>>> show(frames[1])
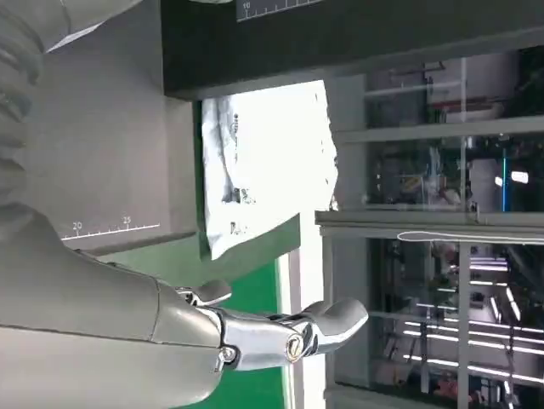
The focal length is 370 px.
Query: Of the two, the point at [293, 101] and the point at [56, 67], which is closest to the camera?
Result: the point at [56, 67]
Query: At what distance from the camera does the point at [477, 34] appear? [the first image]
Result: ~25.0 cm
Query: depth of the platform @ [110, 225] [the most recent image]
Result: ~31.6 cm
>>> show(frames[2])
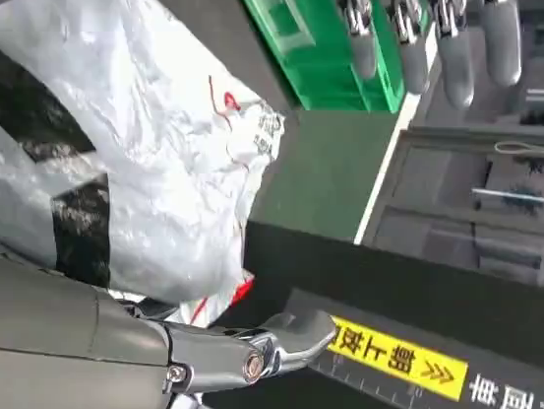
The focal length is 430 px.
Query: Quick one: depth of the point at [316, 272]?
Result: ~32.3 cm
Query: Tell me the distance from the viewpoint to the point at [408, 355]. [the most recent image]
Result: ~27.2 cm
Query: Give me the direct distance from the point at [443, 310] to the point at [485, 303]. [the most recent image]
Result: ~2.4 cm
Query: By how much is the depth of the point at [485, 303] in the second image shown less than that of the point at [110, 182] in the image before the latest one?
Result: 4.3 cm
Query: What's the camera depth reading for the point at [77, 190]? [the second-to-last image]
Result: ~28.9 cm
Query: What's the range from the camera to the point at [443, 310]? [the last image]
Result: ~27.9 cm
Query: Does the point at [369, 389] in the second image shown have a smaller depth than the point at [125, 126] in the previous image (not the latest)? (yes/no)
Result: yes
